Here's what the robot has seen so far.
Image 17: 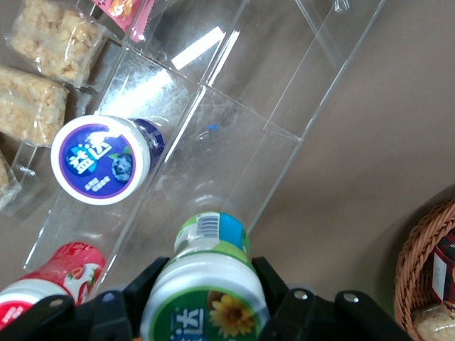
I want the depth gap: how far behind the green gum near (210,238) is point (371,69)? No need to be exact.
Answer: Depth difference is 7 inches.
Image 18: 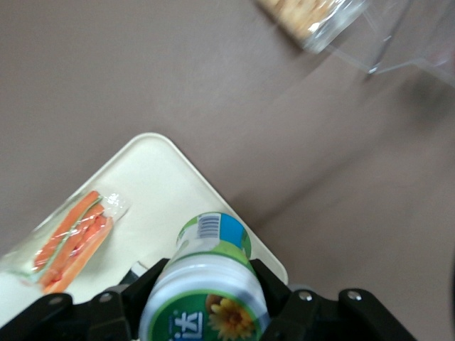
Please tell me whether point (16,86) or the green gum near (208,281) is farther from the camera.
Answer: I'd go with point (16,86).
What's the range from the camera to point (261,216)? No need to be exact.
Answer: Point (261,216) sits about 13 inches away.
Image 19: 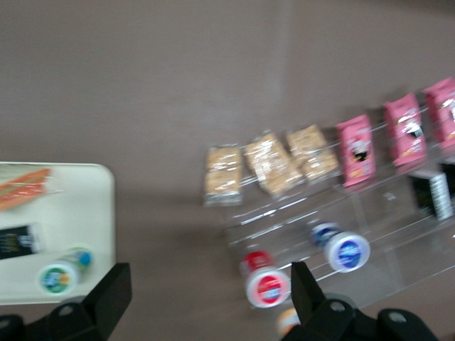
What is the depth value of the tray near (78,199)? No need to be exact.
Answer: The camera is 20 inches from the tray near (78,199).
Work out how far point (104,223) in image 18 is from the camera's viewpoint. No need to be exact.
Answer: The depth is 13 inches.
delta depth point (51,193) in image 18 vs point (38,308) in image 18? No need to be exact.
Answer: 10 inches farther.
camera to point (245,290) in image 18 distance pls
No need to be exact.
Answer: 4 inches, roughly.
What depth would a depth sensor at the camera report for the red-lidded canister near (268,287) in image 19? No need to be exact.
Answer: I'd estimate 15 inches.
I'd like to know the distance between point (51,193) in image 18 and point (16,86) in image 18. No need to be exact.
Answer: Somewhere around 5 inches.
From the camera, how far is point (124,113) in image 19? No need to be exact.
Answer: 20 inches from the camera.
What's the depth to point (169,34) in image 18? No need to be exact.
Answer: 12 inches from the camera.
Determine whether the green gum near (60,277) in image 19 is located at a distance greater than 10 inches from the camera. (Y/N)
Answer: Y.
